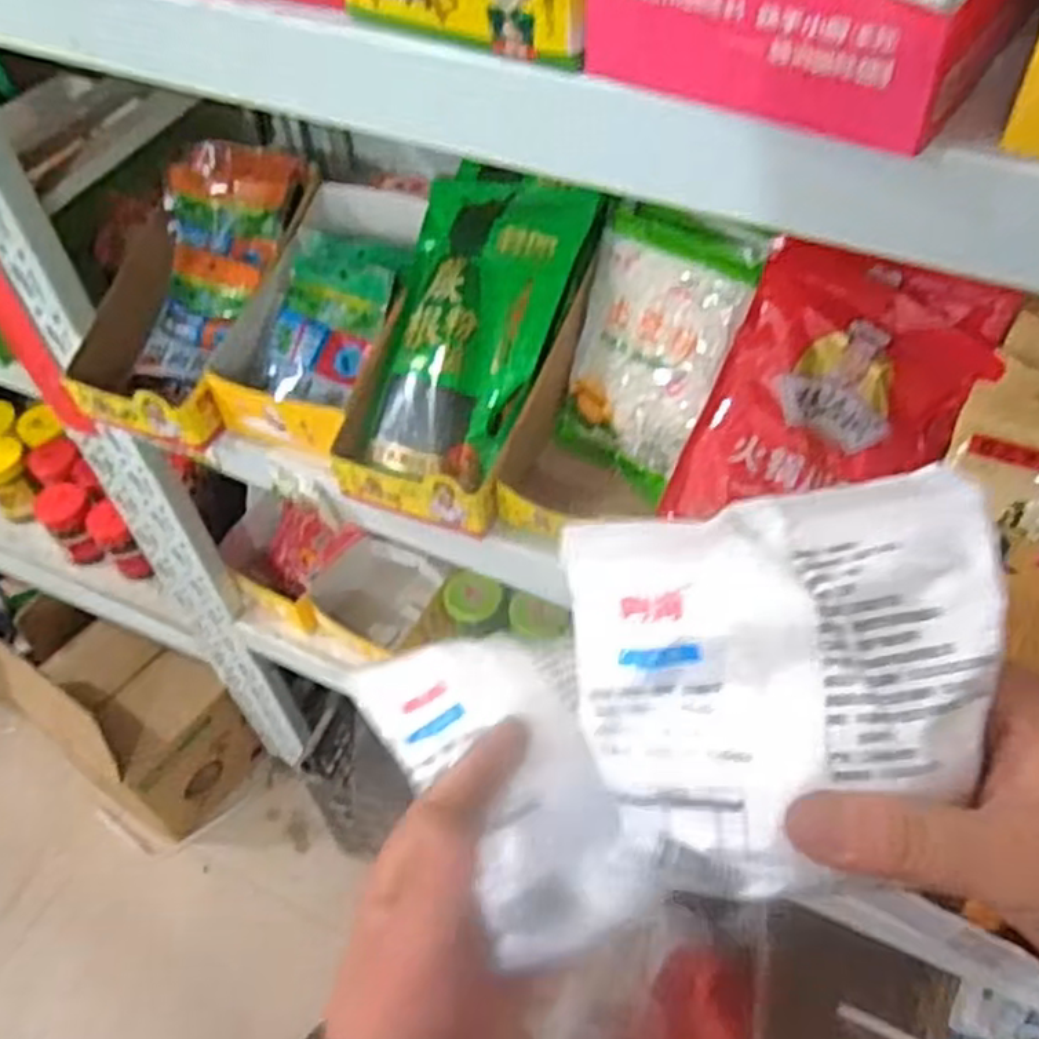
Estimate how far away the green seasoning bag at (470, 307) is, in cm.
76.8
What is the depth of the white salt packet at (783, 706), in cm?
27.4
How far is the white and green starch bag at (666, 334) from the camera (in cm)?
75.4
